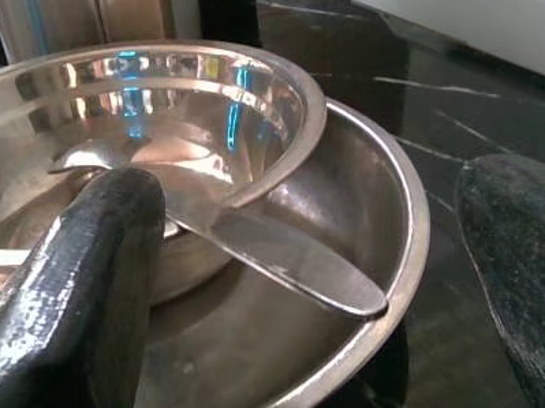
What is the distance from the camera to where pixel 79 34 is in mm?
247

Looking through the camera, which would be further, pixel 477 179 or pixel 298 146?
pixel 298 146

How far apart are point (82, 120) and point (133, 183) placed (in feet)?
0.414

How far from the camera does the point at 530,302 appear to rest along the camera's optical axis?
3.15 inches

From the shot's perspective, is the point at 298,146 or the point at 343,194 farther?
the point at 343,194

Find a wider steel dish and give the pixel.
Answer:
(387, 224)

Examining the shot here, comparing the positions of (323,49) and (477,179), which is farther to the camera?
(323,49)

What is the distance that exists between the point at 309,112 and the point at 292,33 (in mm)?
244

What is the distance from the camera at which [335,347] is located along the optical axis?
0.479 ft

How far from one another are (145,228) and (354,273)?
0.059 m

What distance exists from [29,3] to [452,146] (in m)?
0.212

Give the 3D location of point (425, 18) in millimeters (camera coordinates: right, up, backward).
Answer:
(113, 139, -404)

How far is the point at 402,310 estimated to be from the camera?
0.437 feet

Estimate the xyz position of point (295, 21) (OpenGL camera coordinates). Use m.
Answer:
(0.017, 0.139, -0.403)

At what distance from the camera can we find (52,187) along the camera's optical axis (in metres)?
0.183

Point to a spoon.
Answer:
[291, 255]

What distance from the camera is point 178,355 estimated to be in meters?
0.155

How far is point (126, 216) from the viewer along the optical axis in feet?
0.242

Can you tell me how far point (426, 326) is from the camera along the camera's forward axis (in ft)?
0.572
